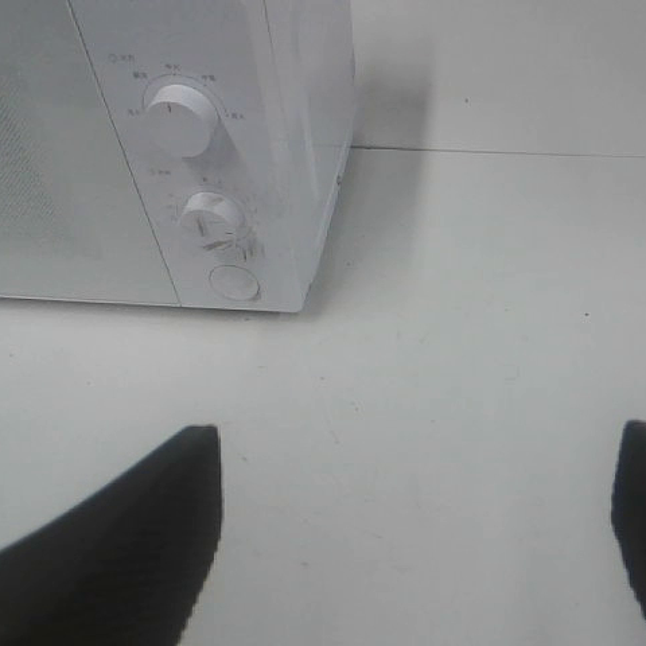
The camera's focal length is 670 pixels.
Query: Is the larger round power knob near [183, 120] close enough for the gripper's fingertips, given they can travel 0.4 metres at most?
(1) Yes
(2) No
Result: (1) Yes
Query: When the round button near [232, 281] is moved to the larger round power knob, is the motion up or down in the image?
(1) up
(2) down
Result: (1) up
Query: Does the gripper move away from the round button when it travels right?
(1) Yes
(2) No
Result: (1) Yes
